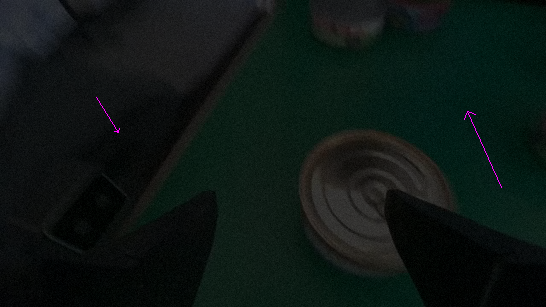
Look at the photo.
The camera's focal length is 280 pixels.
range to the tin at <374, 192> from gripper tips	6.3 cm.
